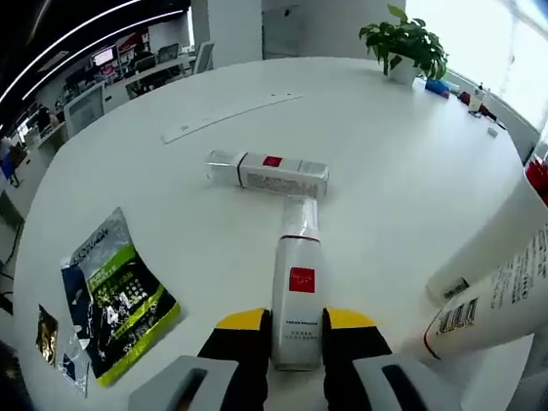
What's the z-distance of point column 238, row 161 from the camera?
A: 3.5 inches
B: 5.2 inches
C: 7.7 inches
=> C
How far is point column 287, row 77 located from point column 238, row 161?
A: 10.3 inches
B: 19.2 inches
C: 67.4 inches
D: 36.0 inches
=> B
Which one's nearer, point column 216, row 195 or point column 287, row 77?
A: point column 287, row 77
B: point column 216, row 195
=> B
What depth does the camera see point column 184, row 313 at?
A: 5.0 inches
B: 3.5 inches
=> A
Range to point column 180, row 219?
A: 3.7 inches
B: 7.3 inches
C: 5.2 inches
=> B
Tell me the distance from the viewpoint to point column 361, row 218.
A: 4.2 inches
B: 7.0 inches
=> B
For this image, determine the depth of point column 342, row 44.
A: 75.7 inches
B: 153.2 inches
C: 217.9 inches
D: 107.7 inches
=> A
Estimate the distance that separates point column 342, row 44 and point column 361, row 218.
A: 75.3 inches
B: 51.3 inches
C: 110.4 inches
D: 35.0 inches
=> C
